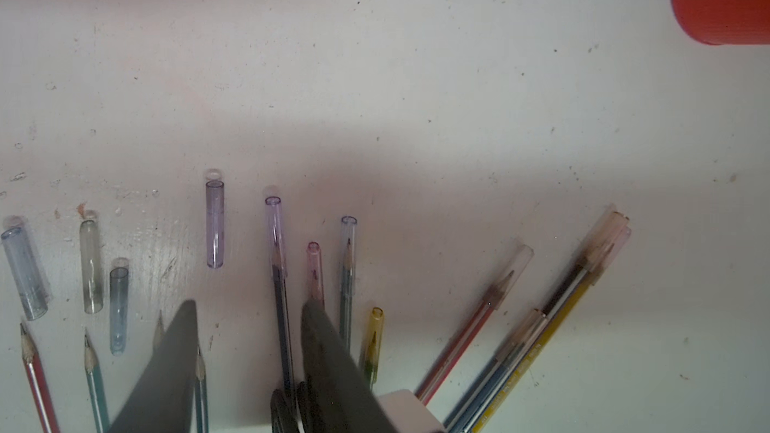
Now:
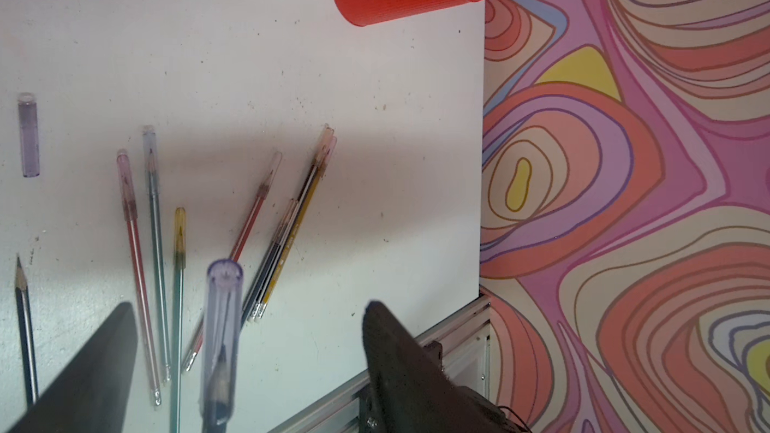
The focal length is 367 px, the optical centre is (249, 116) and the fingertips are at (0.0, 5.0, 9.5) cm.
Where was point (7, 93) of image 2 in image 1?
[195, 170]
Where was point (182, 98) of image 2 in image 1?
[396, 171]
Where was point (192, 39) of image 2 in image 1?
[420, 89]
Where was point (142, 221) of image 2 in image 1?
[329, 321]
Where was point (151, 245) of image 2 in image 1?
[337, 348]
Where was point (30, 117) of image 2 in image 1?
[216, 202]
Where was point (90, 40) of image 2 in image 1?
[289, 102]
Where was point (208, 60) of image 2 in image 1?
[439, 118]
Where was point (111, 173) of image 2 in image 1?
[299, 262]
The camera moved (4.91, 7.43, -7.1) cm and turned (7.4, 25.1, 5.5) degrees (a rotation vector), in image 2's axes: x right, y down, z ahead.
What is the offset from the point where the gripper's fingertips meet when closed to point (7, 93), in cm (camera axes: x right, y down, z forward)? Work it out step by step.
Match in image 1: (195, 170)
Lens distortion: small
With the camera's turn undone = (195, 170) rotated by (-7.4, -25.1, -5.5) degrees = (11, 250)
Disparity in y = 250 - 93 = 157 px
Pixels from centre = 250 - 116 = 134 px
Depth = (focal length · move down - pixels from centre · move ahead) / disparity = (367 · 7.43 - 134 · (-7.1)) / 157 = (2726.81 - (-951.4)) / 157 = 3678.21 / 157 = 23.4 cm
Right of the camera = (x - centre x) · depth / focal length = (7 - 249) · 23.4 / 367 = -15.4 cm
Down from the camera = (y - centre y) · depth / focal length = (93 - 116) · 23.4 / 367 = -1.5 cm
From the fingertips = (right, down, depth) - fingertips = (-15.4, -1.5, 23.4) - (0.0, 5.0, 9.5) = (-15.4, -6.5, 13.9) cm
Is that point where the fingertips would close? no
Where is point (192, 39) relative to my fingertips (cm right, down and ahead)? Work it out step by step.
Match in image 1: (420, 89)
Lens distortion: small
With the camera's turn undone = (420, 89) rotated by (-7.4, -25.1, -5.5) degrees = (247, 130)
Disparity in y = 130 - 39 = 91 px
Pixels from centre = 130 - 116 = 14 px
Depth = (focal length · move down - pixels from centre · move ahead) / disparity = (367 · 7.43 - 14 · (-7.1)) / 91 = (2726.81 - (-99.4)) / 91 = 2826.21 / 91 = 31.1 cm
Right of the camera ≈ -4.8 cm
Down from the camera ≈ -6.2 cm
From the fingertips = (right, down, depth) - fingertips = (-4.8, -6.2, 31.1) - (0.0, 5.0, 9.5) = (-4.8, -11.2, 21.6) cm
Is that point where the fingertips would close? no
